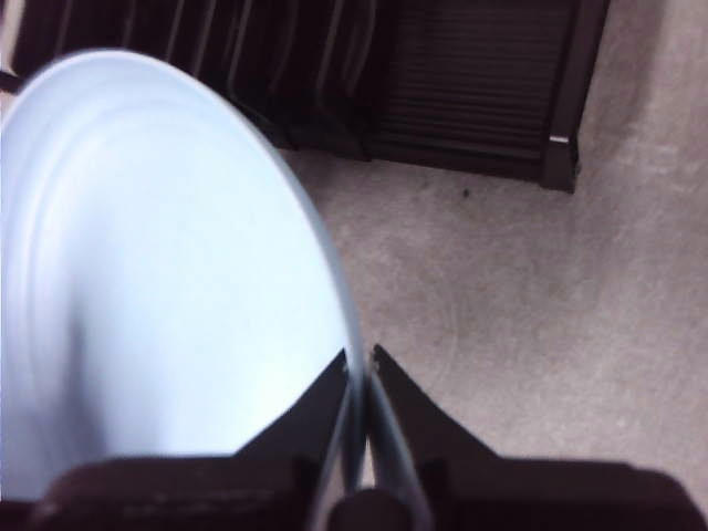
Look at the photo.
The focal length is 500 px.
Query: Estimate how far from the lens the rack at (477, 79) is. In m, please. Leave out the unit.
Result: 0.283
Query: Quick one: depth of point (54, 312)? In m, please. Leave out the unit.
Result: 0.208
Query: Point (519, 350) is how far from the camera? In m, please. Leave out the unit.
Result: 0.271
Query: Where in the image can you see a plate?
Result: (167, 277)
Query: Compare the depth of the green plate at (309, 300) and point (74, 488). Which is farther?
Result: green plate not found
